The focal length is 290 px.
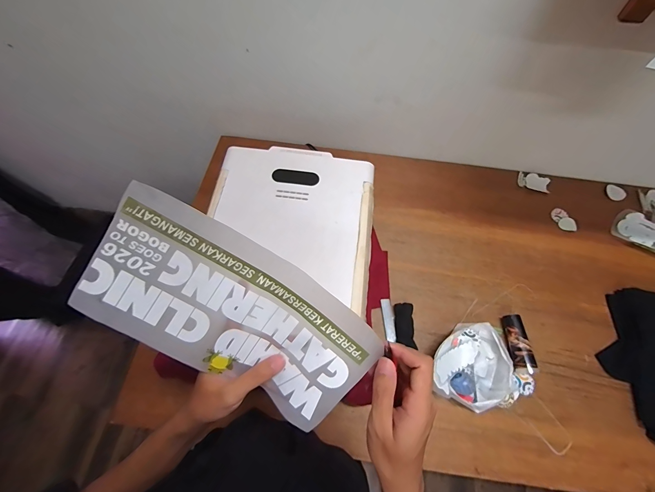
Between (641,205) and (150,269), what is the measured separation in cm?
141.4

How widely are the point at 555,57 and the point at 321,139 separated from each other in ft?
2.292

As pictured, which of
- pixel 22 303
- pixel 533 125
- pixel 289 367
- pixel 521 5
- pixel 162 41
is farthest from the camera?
pixel 22 303

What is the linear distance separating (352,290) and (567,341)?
0.619m

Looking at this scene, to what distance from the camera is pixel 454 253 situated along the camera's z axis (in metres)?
0.894

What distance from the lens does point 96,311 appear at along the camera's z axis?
0.271 metres

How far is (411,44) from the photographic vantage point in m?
0.844

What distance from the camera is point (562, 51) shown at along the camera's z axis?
75.8 cm

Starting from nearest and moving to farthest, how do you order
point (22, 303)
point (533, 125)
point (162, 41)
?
point (533, 125) < point (162, 41) < point (22, 303)

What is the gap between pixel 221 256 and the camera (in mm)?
280

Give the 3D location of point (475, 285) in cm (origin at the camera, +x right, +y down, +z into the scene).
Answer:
(42.8, 11.5, 84.9)

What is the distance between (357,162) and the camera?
79.8cm

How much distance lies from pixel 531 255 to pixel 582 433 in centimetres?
46.5

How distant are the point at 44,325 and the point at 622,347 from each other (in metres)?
2.340

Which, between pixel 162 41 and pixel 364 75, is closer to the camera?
pixel 364 75

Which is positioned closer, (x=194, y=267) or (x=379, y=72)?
(x=194, y=267)

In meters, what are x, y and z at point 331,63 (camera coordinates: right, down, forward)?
(0.011, -0.532, 0.854)

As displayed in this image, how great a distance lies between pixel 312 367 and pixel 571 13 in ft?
3.251

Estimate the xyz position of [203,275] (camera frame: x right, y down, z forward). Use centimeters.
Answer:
(-12.0, 2.9, 28.3)

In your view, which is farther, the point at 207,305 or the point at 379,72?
the point at 379,72

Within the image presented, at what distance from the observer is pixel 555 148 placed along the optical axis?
945mm

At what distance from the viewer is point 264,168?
773 mm

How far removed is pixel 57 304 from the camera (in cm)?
145.3
